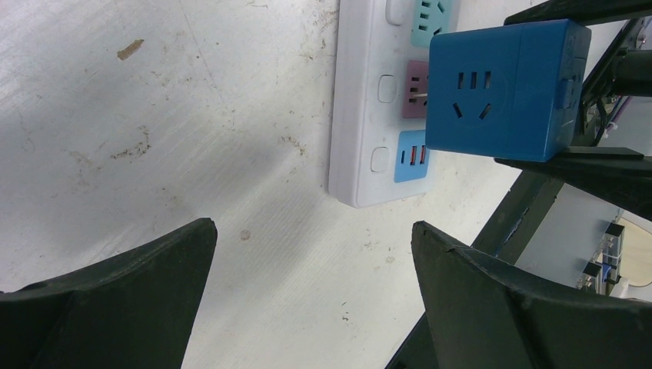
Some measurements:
In the comparison between the point at x=579, y=28 and the point at x=222, y=290, the closer to the camera is the point at x=579, y=28.
Comparing the point at x=131, y=35 with the point at x=481, y=212, the object at greater depth is the point at x=481, y=212.
The straight-line distance between the point at x=403, y=101 and the point at x=441, y=341 is 5.4 inches.
Of the point at x=403, y=101 and the point at x=441, y=341, the lower depth value goes to the point at x=441, y=341.
From the viewpoint of this photo, the point at x=366, y=32 is 6.9 inches away.
